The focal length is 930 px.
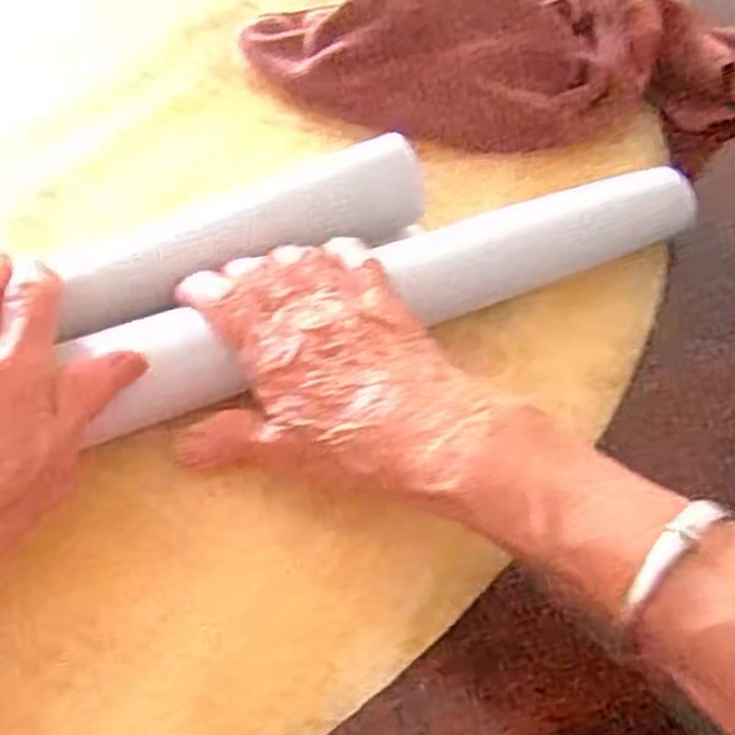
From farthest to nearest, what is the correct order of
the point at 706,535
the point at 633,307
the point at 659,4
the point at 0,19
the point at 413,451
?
the point at 0,19
the point at 659,4
the point at 633,307
the point at 413,451
the point at 706,535

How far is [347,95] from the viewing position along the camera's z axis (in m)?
0.565

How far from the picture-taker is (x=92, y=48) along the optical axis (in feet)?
2.064

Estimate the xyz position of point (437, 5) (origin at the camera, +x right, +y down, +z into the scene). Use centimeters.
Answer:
(4.2, -21.7, 55.4)

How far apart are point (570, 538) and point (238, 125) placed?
0.354 m

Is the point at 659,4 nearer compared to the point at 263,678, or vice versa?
the point at 263,678

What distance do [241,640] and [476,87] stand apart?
36.5 centimetres

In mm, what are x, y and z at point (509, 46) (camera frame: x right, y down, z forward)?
(84, -190, 550)

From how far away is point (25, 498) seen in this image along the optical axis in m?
0.314

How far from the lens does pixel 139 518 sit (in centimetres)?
36.7

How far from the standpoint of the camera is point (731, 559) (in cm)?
27.3

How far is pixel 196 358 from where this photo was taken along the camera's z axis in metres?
0.385

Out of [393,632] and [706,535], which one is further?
[393,632]

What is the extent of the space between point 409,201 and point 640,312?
127 mm

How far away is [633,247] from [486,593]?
0.718 feet

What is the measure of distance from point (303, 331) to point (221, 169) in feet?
0.602

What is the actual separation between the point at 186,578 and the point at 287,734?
0.235ft

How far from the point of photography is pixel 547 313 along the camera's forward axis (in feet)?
1.518

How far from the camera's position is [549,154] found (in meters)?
0.560

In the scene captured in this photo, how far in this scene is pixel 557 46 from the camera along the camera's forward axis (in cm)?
54.9

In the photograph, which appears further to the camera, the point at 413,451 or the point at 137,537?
the point at 137,537

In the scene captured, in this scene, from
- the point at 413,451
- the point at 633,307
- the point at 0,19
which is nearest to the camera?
the point at 413,451

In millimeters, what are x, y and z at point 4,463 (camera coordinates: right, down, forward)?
(-123, 32, 311)
